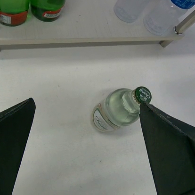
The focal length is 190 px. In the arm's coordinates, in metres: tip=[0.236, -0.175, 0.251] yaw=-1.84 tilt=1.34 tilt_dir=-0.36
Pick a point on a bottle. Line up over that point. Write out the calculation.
Bottle: pixel (118, 111)
Spot straight below the gripper: (48, 142)
Offset right in the image ≈ 0.091 m
Offset up in the image ≈ 0.040 m
Image right, in the arm's axes = (cos(yaw), sin(yaw)) = (cos(-1.84), sin(-1.84)) = (-0.266, -0.964)
Image up, in the arm's axes = (-sin(yaw), cos(yaw)) = (0.964, -0.266)
Move = offset right × image right + offset up × image up = 0.091 × (-0.266, -0.964) + 0.040 × (0.964, -0.266) = (0.014, -0.098) m
New position = tip + move = (0.236, -0.175) + (0.014, -0.098) = (0.250, -0.273) m
Length of the move = √(0.014² + (-0.098)²) = 0.099 m
Already lined up (within 0.02 m)? 0.099 ≥ 0.02, so no
